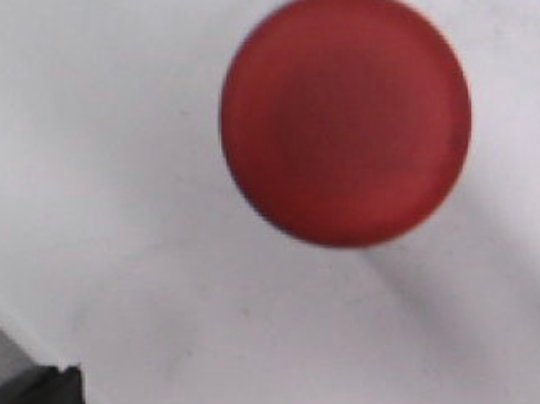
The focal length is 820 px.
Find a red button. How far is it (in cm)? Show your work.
Pixel: (346, 104)
Endpoints: (222, 118), (470, 118)
Span in pixels = 470 - 222 = 248 px
Real span ~ 3.8 cm
Distance = focal length * real span / span in pixels = 820 * 3.8 / 248 = 12.6 cm
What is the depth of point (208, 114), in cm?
19.6
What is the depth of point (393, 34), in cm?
12.2
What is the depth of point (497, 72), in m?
0.20
